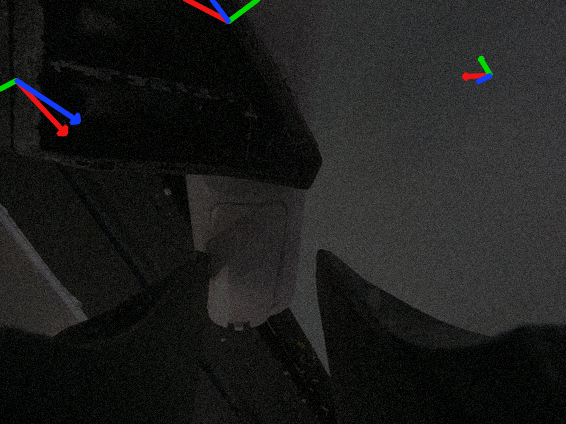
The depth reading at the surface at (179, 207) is 11 inches.
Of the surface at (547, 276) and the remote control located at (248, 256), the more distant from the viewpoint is the surface at (547, 276).
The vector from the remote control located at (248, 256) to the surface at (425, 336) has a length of 4 inches.
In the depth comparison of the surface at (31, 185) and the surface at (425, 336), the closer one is the surface at (425, 336).
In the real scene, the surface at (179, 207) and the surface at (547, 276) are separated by 11 inches, point to point.
